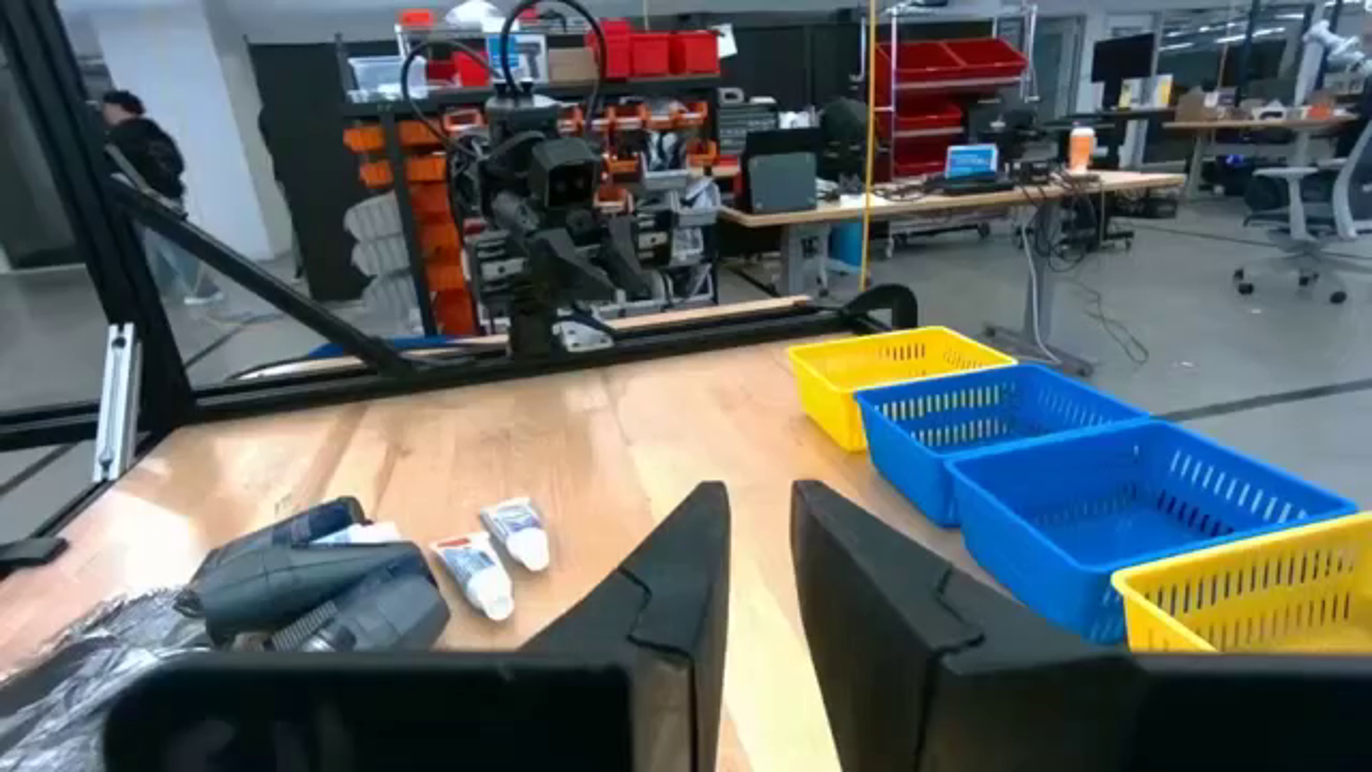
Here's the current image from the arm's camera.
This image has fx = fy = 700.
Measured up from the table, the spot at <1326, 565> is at 4.2 cm.
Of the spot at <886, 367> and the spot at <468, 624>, the spot at <468, 624> is lower.
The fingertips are 19.0 cm off the table.
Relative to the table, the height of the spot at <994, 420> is 1.8 cm.
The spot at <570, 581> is 0.0 cm above the table.
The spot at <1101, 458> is 4.2 cm above the table.
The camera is 24.8 cm above the table.
